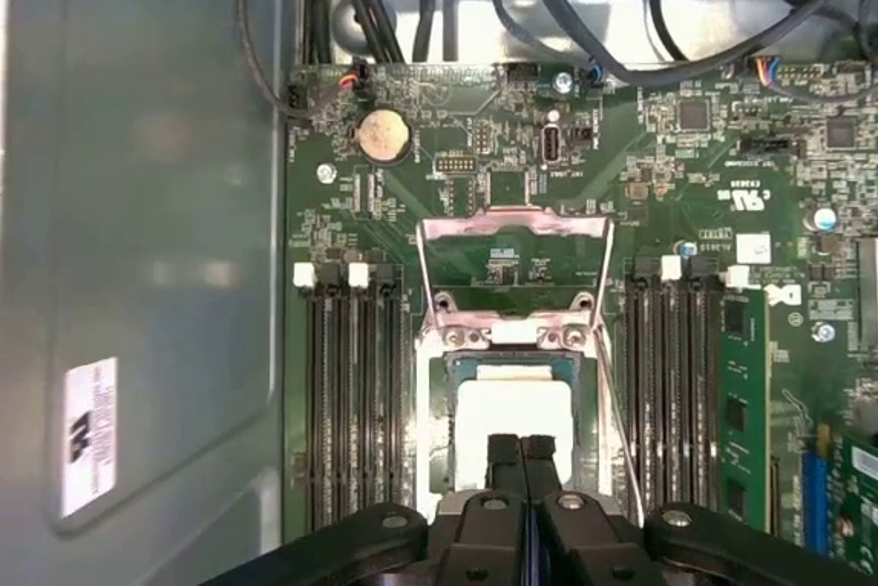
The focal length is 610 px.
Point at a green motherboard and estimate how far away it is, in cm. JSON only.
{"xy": [743, 195], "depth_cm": 23.8}
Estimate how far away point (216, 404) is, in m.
0.188
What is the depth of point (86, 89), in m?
0.123
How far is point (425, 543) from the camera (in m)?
0.103
